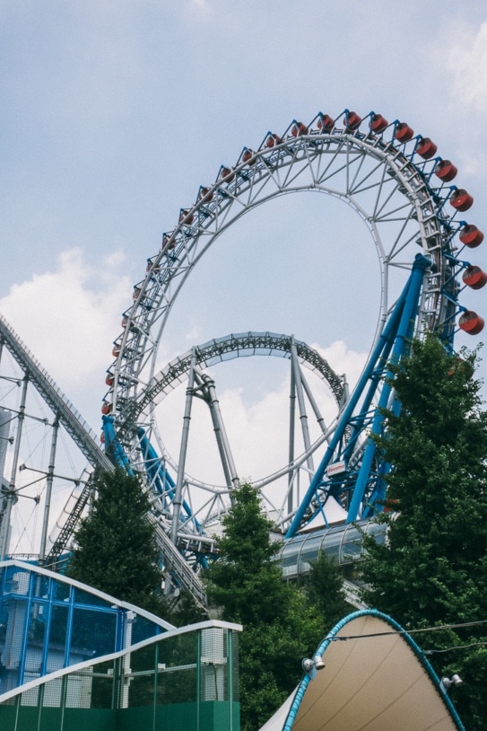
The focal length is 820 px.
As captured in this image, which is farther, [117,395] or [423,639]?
[117,395]

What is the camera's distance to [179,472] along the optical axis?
35910 mm

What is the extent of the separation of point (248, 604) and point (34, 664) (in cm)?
587

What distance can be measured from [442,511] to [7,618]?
316 inches

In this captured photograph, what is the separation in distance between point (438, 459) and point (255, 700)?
244 inches

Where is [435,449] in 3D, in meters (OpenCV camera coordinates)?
(3.64, 1.59, 15.61)

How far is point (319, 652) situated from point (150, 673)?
3.01 meters

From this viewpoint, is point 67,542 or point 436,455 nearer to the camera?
point 436,455

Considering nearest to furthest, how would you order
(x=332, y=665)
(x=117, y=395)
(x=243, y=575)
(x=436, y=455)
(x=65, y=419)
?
(x=332, y=665) → (x=436, y=455) → (x=243, y=575) → (x=65, y=419) → (x=117, y=395)

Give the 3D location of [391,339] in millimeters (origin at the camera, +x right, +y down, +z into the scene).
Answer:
(6262, -1084, 34719)

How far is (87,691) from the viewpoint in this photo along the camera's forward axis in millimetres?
13136

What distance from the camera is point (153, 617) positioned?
15.6 meters

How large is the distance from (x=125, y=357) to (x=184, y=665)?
102 feet

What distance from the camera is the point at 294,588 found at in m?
19.5

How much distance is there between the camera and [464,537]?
14.9 metres

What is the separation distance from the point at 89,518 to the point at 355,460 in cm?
1672

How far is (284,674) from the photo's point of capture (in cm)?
1768

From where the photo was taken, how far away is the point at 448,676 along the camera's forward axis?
1360cm

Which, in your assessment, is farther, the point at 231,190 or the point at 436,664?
the point at 231,190

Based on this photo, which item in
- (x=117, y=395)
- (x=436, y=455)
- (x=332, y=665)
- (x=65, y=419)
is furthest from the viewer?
(x=117, y=395)

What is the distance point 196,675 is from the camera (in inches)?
468

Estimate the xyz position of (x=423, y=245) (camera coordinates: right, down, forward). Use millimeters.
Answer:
(7320, -4864, 33275)

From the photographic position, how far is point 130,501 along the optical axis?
22845mm
